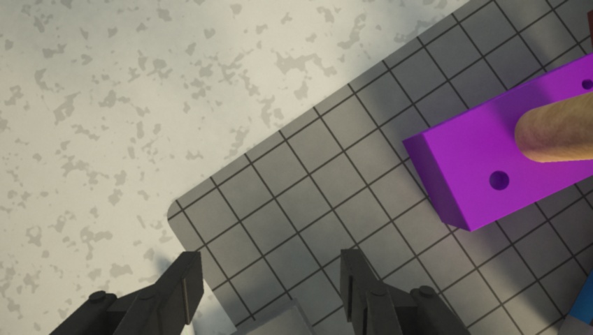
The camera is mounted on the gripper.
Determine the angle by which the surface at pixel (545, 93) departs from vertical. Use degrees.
90

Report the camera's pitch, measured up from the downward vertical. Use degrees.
2

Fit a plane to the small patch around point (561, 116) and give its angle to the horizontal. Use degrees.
90

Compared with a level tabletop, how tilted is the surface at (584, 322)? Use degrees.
86

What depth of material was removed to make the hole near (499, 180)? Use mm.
7

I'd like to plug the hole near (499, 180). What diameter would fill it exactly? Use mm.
11

